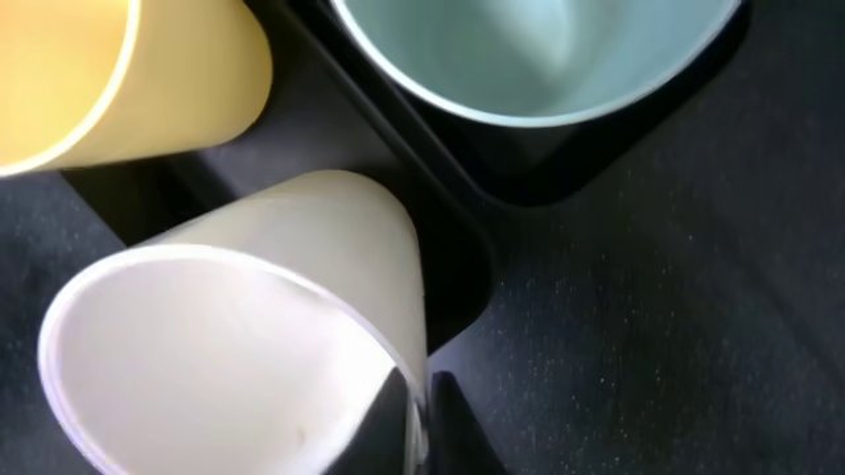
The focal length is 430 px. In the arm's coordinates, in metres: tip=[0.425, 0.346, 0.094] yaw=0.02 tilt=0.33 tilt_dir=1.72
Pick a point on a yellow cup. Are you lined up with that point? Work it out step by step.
Yellow cup: at (136, 74)
Where the gripper would land: (422, 394)
Offset right in the image ≈ -0.050 m
Offset up in the image ≈ 0.066 m
Image right, in the arm's axes = (cos(yaw), sin(yaw)) = (cos(0.02), sin(0.02)) = (1.000, 0.020)
Image up, in the arm's axes = (-sin(yaw), cos(yaw)) = (-0.020, 1.000)
Move = offset right · image right + offset up · image up = -0.050 · (1.000, 0.020) + 0.066 · (-0.020, 1.000) = (-0.051, 0.065) m
New position = tip + move = (0.425, 0.346) + (-0.051, 0.065) = (0.374, 0.411) m
Length of the move = √((-0.051)² + 0.065²) = 0.083 m
Lined up (within 0.02 m)? 0.083 ≥ 0.02, so no
